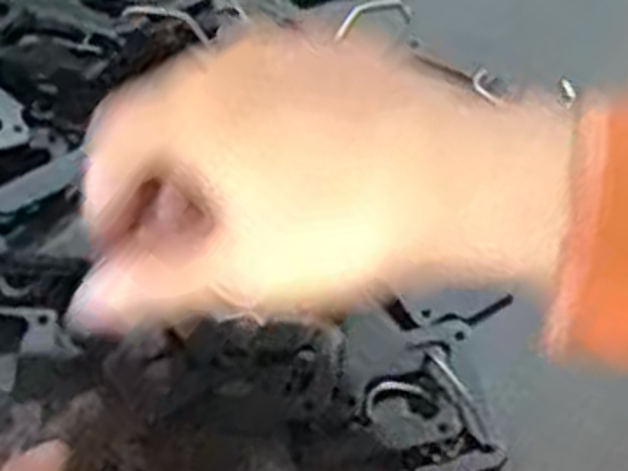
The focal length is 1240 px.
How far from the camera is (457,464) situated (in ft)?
1.218

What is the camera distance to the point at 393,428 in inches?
14.92

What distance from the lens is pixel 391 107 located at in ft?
1.005

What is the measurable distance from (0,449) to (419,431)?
0.127 metres

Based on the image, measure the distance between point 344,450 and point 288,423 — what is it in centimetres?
1.9

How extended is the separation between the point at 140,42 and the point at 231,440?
0.494 feet

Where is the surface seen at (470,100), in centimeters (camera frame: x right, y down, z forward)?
(4.0, -3.4, 31.4)

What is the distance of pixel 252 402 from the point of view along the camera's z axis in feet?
1.255

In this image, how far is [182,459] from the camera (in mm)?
375

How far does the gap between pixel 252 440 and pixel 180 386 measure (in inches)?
1.13

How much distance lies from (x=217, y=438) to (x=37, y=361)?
0.065m

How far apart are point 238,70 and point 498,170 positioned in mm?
69

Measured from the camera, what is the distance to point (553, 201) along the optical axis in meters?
0.283

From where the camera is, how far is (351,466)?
1.232 ft

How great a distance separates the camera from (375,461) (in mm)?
376

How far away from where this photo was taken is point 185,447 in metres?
0.377

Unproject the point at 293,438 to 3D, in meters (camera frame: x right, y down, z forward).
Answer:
(-0.006, 0.062, 0.379)

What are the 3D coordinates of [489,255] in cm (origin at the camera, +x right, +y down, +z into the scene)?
(4.1, 0.5, 28.5)
